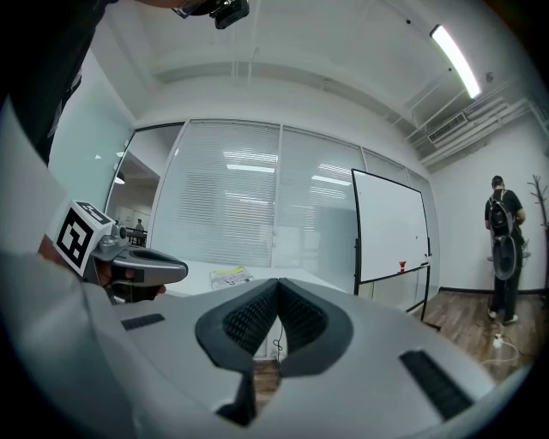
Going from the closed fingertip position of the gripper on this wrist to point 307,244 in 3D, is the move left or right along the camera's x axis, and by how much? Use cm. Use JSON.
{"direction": "right", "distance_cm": 27.4}

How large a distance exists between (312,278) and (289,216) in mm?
548

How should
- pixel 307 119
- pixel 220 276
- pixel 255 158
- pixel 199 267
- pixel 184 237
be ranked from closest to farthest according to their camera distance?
1. pixel 220 276
2. pixel 199 267
3. pixel 184 237
4. pixel 255 158
5. pixel 307 119

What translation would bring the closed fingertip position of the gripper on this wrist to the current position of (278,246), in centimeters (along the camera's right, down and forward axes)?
(2.2, 19.9, 93.7)

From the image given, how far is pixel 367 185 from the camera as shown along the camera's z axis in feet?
3.054

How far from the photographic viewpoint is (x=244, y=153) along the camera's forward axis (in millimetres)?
1187

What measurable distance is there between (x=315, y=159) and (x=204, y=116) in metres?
1.425

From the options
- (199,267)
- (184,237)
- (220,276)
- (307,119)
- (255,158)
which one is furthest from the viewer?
(307,119)

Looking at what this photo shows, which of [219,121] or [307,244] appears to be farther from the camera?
[219,121]

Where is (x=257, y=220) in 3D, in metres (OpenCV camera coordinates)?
(-0.156, 0.042, 1.066)

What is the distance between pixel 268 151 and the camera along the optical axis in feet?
4.029

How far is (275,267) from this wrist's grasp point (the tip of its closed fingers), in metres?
0.966

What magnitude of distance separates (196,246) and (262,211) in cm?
62.7

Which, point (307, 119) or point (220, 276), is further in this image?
point (307, 119)

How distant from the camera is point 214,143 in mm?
1174

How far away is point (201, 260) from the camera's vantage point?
0.932 metres

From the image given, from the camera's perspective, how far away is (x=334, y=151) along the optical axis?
135.1 centimetres

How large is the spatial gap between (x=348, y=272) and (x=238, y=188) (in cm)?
128.5

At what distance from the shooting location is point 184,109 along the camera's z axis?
4.023 ft

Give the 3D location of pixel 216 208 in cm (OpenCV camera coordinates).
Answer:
(-50.9, -5.9, 104.2)

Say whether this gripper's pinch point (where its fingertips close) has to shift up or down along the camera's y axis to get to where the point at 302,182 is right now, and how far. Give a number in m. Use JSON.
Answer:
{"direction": "up", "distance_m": 0.373}

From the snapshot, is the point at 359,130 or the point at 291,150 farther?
the point at 359,130

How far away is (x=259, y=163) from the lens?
3.883 feet

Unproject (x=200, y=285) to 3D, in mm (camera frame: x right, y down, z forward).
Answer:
(-297, 274, 426)

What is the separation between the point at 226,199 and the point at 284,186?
0.523m

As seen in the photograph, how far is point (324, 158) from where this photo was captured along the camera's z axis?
130.3 cm

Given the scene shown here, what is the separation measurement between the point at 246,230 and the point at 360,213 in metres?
0.896
